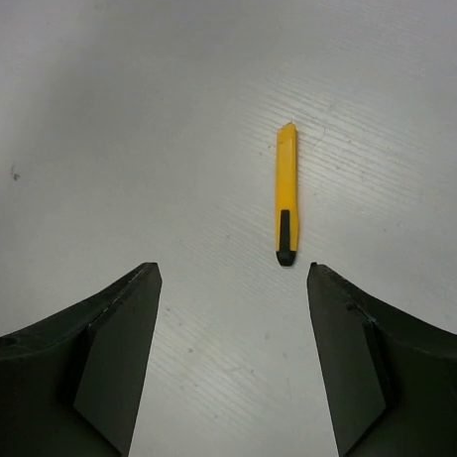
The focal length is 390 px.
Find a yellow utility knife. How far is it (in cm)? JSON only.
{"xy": [286, 216], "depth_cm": 27.1}
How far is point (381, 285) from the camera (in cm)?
25.0
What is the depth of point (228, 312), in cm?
28.2
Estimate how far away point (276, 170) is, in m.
0.281
